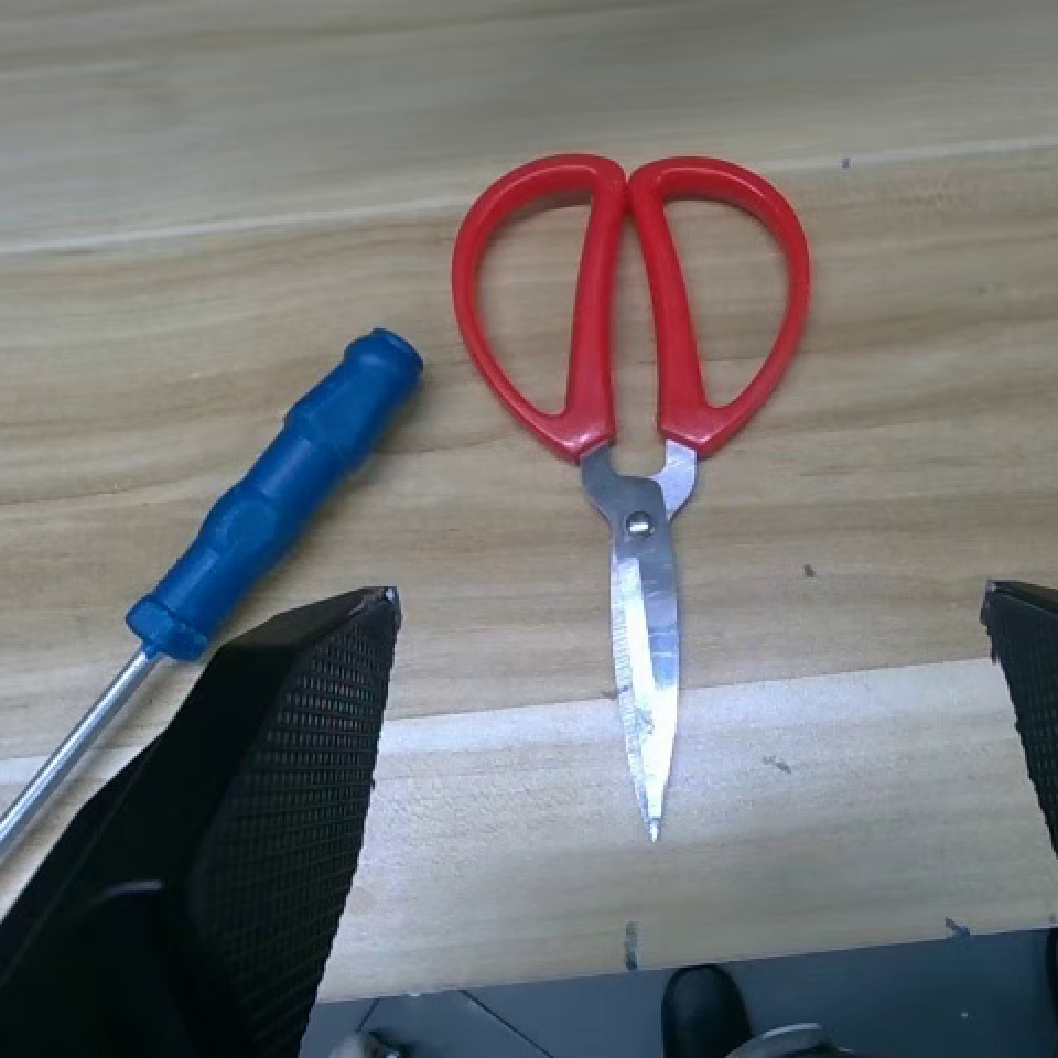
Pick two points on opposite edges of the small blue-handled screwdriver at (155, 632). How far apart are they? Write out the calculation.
Actual span: about 1.7 cm
Edges: (130, 611), (187, 660)
Apparent span = sqrt((187 - 130)^2 + (660 - 611)^2) = 75 px
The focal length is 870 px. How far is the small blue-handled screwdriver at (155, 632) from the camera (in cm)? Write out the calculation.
Depth = focal length * actual span / apparent span = 870 * 1.7 / 75 = 19.7 cm
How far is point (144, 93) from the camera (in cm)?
25.5
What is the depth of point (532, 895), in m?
0.184
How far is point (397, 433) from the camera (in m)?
0.217
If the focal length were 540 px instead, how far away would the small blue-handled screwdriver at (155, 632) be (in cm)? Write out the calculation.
Depth = focal length * actual span / apparent span = 540 * 1.7 / 75 = 12.2 cm
